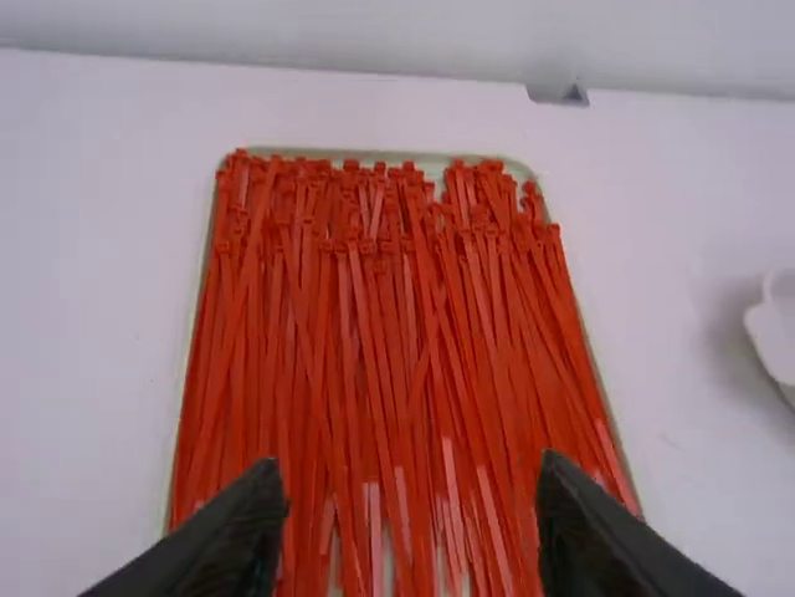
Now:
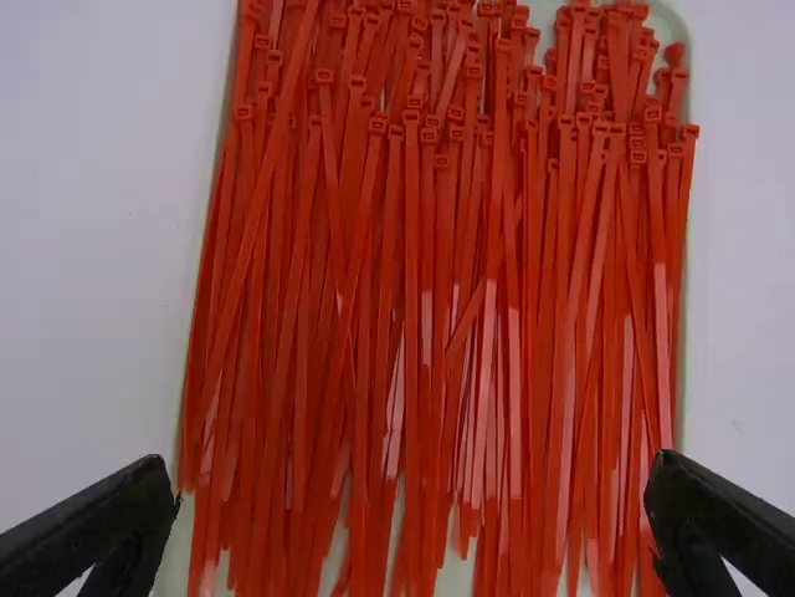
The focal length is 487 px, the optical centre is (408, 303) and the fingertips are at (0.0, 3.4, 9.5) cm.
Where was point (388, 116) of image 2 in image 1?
[333, 241]
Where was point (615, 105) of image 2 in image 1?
[497, 219]
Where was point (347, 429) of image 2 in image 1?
[329, 486]
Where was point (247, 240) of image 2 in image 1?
[229, 334]
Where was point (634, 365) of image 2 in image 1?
[559, 380]
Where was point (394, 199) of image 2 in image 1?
[346, 296]
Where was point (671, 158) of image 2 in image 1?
[546, 245]
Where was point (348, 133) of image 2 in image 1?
[304, 254]
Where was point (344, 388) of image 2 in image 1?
[322, 446]
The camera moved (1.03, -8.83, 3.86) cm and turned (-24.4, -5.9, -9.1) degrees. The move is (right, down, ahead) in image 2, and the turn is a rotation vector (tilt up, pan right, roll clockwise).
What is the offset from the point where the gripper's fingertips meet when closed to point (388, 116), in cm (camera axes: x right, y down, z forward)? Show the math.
Same point in image 1: (333, 241)
Lens distortion: small
Without the rotation = (333, 241) rotated by (24.4, 5.9, 9.1) degrees = (407, -4)
Parallax in y = -4 - 116 = -120 px
Pixels from centre = -4 - 303 = -307 px
Depth = (focal length · move down - pixels from centre · move ahead) / parallax = (487 · (-8.83) - (-307) · 3.86) / (-120) = (-4300.21 - (-1185.02)) / (-120) = -3115.19 / (-120) = 26.0 cm
Right of the camera = (x - centre x) · depth / focal length = (388 - 408) · 26.0 / 487 = -1.1 cm
Down from the camera = (y - centre y) · depth / focal length = (116 - 303) · 26.0 / 487 = -10.0 cm
From the fingertips = (right, down, depth) - fingertips = (-1.1, -10.0, 26.0) - (0.0, 3.4, 9.5) = (-1.1, -13.4, 16.5) cm
Would closing now pinch that exact spot? no
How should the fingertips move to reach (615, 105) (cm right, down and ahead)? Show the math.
Same point in image 1: (497, 219)
Lens distortion: small
Without the rotation = (497, 219) rotated by (24.4, 5.9, 9.1) degrees = (606, -9)
Parallax in y = -9 - 105 = -114 px
Pixels from centre = -9 - 303 = -312 px
Depth = (focal length · move down - pixels from centre · move ahead) / parallax = (487 · (-8.83) - (-312) · 3.86) / (-114) = (-4300.21 - (-1204.32)) / (-114) = -3095.89 / (-114) = 27.2 cm
Right of the camera ≈ 11.7 cm
Down from the camera ≈ -11.2 cm
From the fingertips = (right, down, depth) - fingertips = (11.7, -11.2, 27.2) - (0.0, 3.4, 9.5) = (11.7, -14.6, 17.7) cm
Would closing now pinch that exact spot? no
